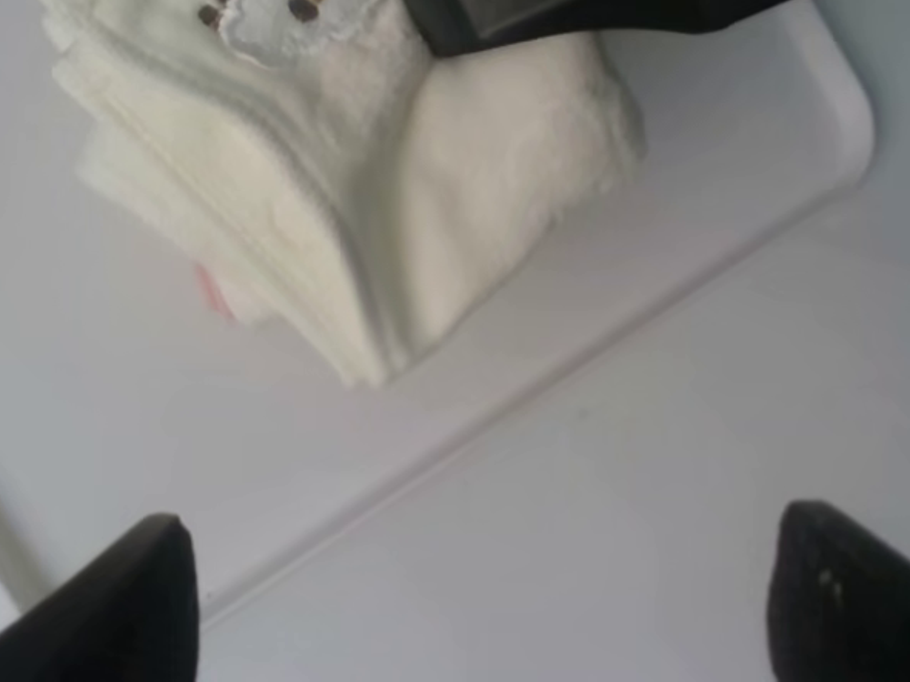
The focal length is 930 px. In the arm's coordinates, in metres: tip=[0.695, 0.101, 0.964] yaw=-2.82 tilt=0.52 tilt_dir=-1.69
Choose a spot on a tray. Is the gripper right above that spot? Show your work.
Tray: at (716, 219)
Where the gripper would land: (309, 438)
Gap right in the picture ≈ 0.161 m
Gap up in the picture ≈ 0.084 m
Picture right, in the arm's axes = (cos(yaw), sin(yaw)) = (cos(-2.82), sin(-2.82)) = (-0.949, -0.316)
Picture up, in the arm's axes = (-sin(yaw), cos(yaw)) = (0.316, -0.949)
Move = gap right × picture right + gap up × picture up = 0.161 × (-0.949, -0.316) + 0.084 × (0.316, -0.949) = (-0.126, -0.131) m
Target = tip + move = (0.695, 0.101) + (-0.126, -0.131) = (0.569, -0.030) m
Distance to move = √((-0.126)² + (-0.131)²) = 0.182 m
Lined up (within 0.02 m)? 0.182 ≥ 0.02, so no
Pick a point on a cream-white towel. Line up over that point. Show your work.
Cream-white towel: at (345, 174)
Where the gripper would land: (309, 438)
Gap right in the picture ≈ 0.003 m
Gap up in the picture ≈ 0.081 m
Picture right, in the arm's axes = (cos(yaw), sin(yaw)) = (cos(-2.82), sin(-2.82)) = (-0.949, -0.316)
Picture up, in the arm's axes = (-sin(yaw), cos(yaw)) = (0.316, -0.949)
Move = gap right × picture right + gap up × picture up = 0.003 × (-0.949, -0.316) + 0.081 × (0.316, -0.949) = (0.023, -0.078) m
Target = tip + move = (0.695, 0.101) + (0.023, -0.078) = (0.718, 0.023) m
Distance to move = √(0.023² + (-0.078)²) = 0.081 m
Lined up already (within 0.02 m)? 0.081 ≥ 0.02, so no
